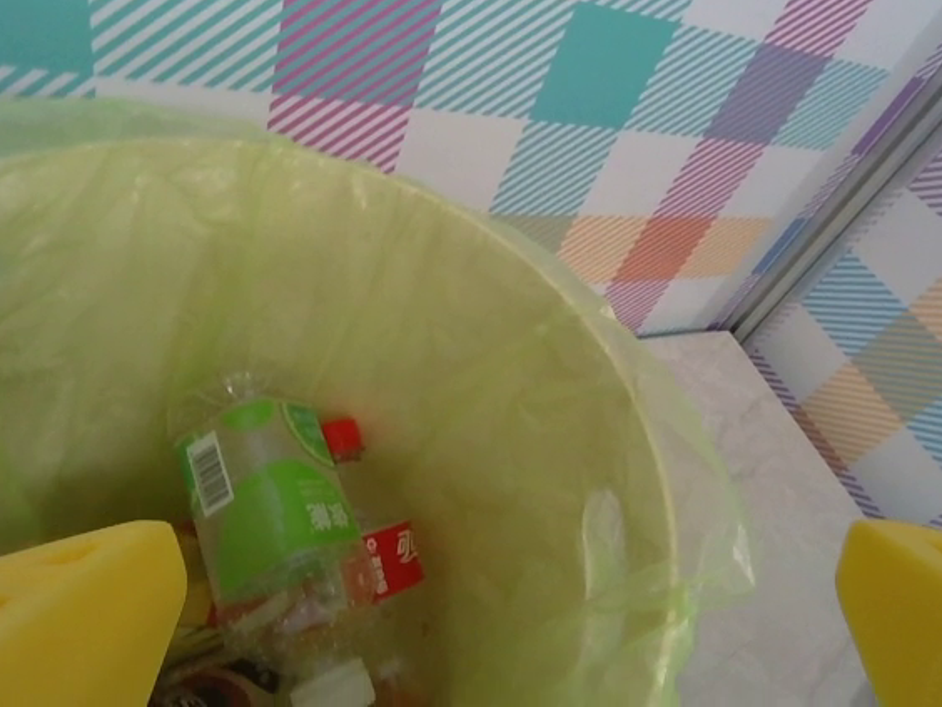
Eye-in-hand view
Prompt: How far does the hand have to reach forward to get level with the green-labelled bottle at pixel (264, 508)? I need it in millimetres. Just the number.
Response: 147

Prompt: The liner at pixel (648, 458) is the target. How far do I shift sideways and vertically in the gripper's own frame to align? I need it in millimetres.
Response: 49 to the right, 73 down

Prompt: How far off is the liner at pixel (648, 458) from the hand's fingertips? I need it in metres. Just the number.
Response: 0.142

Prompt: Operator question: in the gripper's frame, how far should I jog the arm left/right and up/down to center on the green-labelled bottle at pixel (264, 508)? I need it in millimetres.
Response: 104 to the left, 128 down

